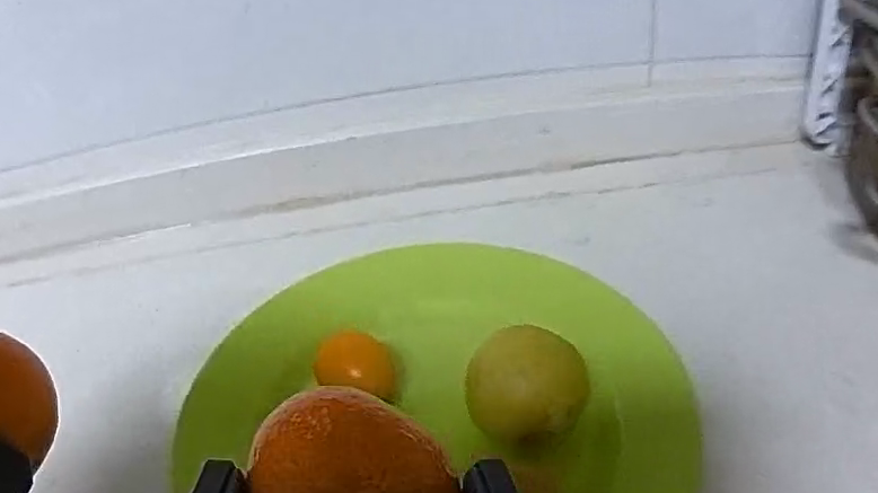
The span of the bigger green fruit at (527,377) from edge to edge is 4.9 centimetres.
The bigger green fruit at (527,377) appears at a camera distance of 25.5 centimetres.
